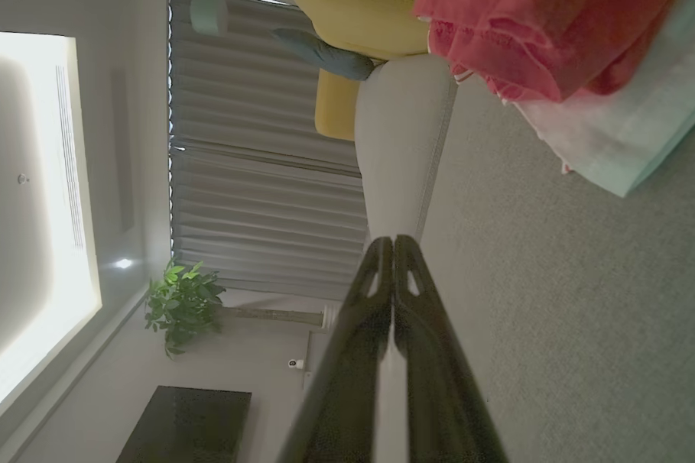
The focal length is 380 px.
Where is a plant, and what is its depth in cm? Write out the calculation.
Location: (183, 299)
Edges: (178, 354), (189, 271)
Apparent size = sqrt((189 - 178)^2 + (354 - 271)^2) = 84 px
Real size ≈ 75.0 cm
Distance = focal length * real size / apparent size = 380 * 75.0 / 84 = 339.3 cm
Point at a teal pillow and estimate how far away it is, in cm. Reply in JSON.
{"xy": [349, 64], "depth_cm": 179.2}
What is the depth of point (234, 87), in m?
3.599
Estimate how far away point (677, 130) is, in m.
0.132
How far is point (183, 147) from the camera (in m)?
3.738
